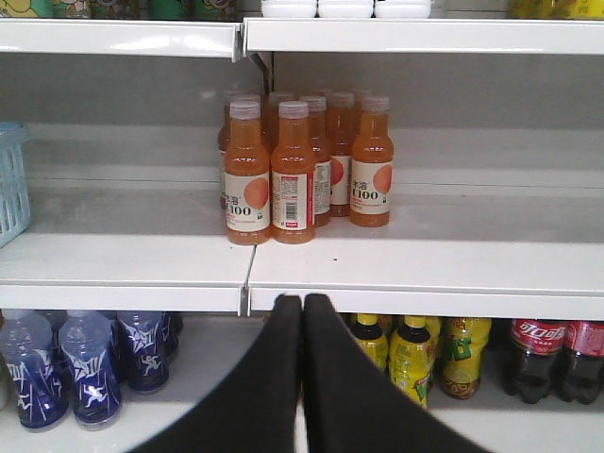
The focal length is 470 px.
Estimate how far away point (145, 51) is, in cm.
46.4
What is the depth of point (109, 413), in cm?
73.4
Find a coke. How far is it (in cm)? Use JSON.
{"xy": [538, 339], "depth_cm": 73.8}
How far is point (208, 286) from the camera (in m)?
0.569
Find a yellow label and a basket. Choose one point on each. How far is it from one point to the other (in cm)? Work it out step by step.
Yellow label: pixel (410, 358), depth: about 67.4 cm
Basket: pixel (15, 216), depth: about 67.0 cm
Difference in the image plane: about 59.7 cm
Depth difference = 67.4 - 67.0 = 0.4 cm
Distance = sqrt(difference in the image plane^2 + depth difference^2) = sqrt(59.7^2 + 0.4^2) = 59.7 cm
